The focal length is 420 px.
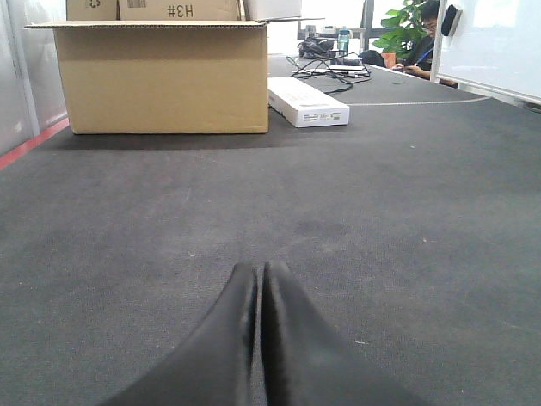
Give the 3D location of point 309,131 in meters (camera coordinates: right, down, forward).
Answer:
(0.092, -0.171, 1.004)

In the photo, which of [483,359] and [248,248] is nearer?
[483,359]

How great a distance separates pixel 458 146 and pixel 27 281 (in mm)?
802

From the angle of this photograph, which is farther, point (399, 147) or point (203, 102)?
point (203, 102)

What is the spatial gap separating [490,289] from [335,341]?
40.5 cm

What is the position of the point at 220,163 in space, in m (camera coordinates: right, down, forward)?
(-0.093, -0.073, 0.785)

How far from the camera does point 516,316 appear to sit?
392mm

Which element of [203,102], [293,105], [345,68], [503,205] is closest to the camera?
[503,205]

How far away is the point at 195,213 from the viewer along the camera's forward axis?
0.584 m

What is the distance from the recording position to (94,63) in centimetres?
88.4

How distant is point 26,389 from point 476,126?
1.048 metres

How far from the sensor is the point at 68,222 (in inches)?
22.05

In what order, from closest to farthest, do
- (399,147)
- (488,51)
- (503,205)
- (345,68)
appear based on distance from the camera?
1. (503,205)
2. (399,147)
3. (488,51)
4. (345,68)

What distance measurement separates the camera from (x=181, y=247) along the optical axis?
0.500m

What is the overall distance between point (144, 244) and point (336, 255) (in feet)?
0.739

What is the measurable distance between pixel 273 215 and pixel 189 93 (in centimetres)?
46.9

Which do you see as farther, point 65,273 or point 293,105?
point 293,105

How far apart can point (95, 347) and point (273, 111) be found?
956 millimetres

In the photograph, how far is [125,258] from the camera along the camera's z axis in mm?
477

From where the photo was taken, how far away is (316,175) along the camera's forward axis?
2.392 feet

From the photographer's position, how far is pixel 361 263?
0.469m

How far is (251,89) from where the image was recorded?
3.065 feet

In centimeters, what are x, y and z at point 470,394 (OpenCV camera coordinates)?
(14.2, 13.6, 31.4)
